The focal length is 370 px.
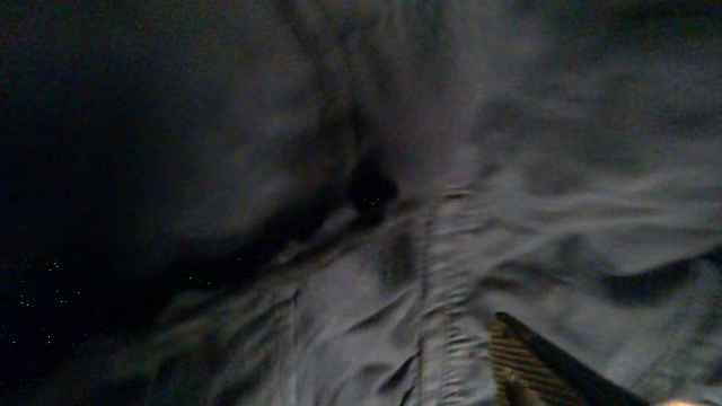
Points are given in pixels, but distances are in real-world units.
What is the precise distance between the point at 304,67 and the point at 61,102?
0.06 metres

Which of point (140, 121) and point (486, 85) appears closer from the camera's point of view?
point (140, 121)

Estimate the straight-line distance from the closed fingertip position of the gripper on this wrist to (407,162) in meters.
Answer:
0.06

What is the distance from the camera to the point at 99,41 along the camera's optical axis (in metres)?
0.08

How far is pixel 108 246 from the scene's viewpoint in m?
0.10

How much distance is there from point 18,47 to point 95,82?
0.01 metres

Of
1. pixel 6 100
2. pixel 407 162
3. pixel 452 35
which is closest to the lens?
pixel 6 100

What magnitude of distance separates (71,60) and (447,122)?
9.9 centimetres

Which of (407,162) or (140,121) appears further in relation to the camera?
(407,162)

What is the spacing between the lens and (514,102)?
0.12m

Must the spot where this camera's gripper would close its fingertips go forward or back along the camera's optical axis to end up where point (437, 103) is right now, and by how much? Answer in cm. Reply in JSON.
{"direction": "forward", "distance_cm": 2.0}

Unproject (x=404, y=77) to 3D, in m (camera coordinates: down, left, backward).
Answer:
(-0.037, -0.012, -0.107)

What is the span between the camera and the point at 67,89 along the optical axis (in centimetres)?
8.0

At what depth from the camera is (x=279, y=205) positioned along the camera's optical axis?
0.372ft

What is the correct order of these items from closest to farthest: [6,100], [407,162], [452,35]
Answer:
[6,100]
[452,35]
[407,162]

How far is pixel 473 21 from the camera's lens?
0.329ft

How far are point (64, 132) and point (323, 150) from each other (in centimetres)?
6.4

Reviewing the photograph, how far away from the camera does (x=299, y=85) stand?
101mm

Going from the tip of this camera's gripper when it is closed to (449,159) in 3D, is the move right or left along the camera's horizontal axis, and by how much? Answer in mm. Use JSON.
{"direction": "right", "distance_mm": 31}

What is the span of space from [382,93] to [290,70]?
0.092 ft

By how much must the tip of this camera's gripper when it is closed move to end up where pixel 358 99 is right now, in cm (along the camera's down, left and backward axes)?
(-6.4, 0.1, -1.3)

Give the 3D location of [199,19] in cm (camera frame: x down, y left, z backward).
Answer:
(-4.2, 3.8, -8.3)

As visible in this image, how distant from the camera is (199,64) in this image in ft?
0.29

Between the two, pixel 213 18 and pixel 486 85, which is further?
pixel 486 85

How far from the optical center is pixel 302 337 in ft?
0.42

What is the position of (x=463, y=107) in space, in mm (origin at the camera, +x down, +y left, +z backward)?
(-31, -32, -118)

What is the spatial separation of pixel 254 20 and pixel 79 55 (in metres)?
0.04
